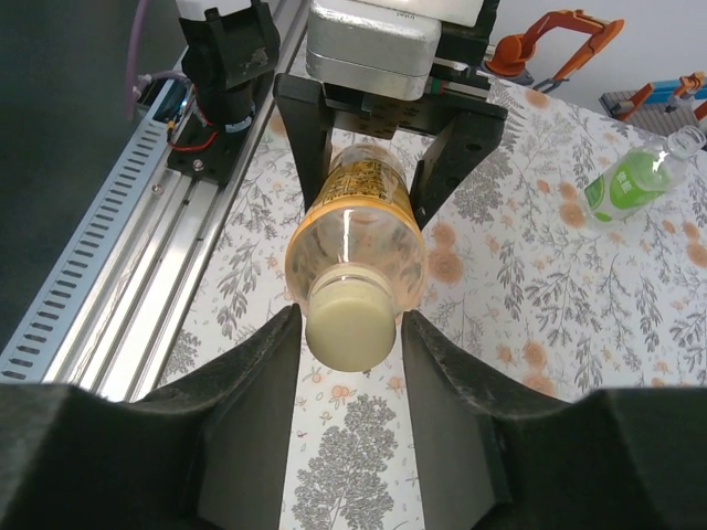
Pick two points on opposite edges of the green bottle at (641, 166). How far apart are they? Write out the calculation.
Real size ≈ 6.4 cm
Edge pixels: (631, 149), (660, 195)
Size in the image = √((660 − 631)² + (195 − 149)²) = 54 px
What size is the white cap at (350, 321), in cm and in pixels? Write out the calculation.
Real size ≈ 3.6 cm
Edge pixels: (348, 371), (353, 264)
Size in the image = √((353 − 348)² + (371 − 264)²) = 107 px
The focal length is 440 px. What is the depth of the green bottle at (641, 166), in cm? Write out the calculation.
Distance from the camera = focal length × real size ÷ size in the image = 440 × 6.4 ÷ 54 = 52.1 cm
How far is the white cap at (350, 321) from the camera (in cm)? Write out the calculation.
Distance from the camera = focal length × real size ÷ size in the image = 440 × 3.6 ÷ 107 = 14.8 cm
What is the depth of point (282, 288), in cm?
45.8
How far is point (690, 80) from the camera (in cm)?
70.4
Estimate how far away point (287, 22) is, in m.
0.64
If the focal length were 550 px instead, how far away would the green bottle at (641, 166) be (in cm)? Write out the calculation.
Distance from the camera = focal length × real size ÷ size in the image = 550 × 6.4 ÷ 54 = 65.2 cm
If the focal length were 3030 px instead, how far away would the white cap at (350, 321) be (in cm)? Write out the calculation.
Distance from the camera = focal length × real size ÷ size in the image = 3030 × 3.6 ÷ 107 = 101.9 cm
